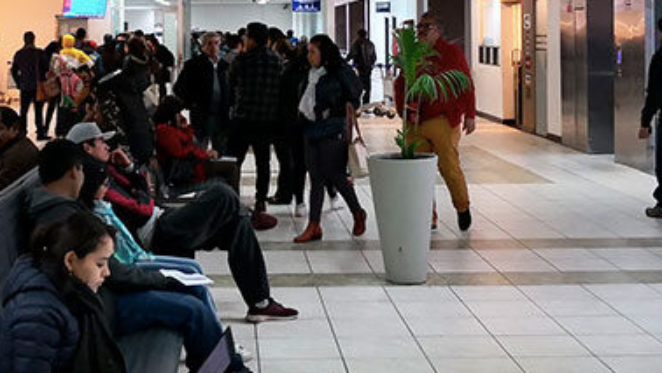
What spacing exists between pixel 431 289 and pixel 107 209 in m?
2.82

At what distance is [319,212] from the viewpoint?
31.0 ft

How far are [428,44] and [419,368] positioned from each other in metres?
3.32

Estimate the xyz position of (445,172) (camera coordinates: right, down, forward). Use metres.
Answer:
(0.91, -0.11, 9.80)

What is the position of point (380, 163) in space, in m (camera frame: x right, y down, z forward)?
(0.32, -0.15, 7.81)

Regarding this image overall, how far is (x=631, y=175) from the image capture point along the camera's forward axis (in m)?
14.1

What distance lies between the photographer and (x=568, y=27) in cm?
1773

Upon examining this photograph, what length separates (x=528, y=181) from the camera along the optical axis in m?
13.5

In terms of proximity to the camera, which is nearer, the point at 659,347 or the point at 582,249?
the point at 659,347

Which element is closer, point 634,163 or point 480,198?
point 480,198

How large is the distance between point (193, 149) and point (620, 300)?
357 centimetres

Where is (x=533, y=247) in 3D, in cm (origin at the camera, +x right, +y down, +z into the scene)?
(151, 46, 927)

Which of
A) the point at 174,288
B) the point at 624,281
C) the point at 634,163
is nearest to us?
the point at 174,288

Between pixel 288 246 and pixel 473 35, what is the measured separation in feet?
54.7

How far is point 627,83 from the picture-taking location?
15.3 m

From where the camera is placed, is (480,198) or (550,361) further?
(480,198)

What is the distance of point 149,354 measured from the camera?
4.40m

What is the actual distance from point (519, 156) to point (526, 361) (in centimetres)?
1034

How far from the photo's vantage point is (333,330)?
6624 millimetres

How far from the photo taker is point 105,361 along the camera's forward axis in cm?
355

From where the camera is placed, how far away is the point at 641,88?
14.9 meters

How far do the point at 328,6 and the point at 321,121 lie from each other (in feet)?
74.5

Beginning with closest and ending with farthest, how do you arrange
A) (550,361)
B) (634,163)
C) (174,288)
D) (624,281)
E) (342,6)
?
(174,288) → (550,361) → (624,281) → (634,163) → (342,6)
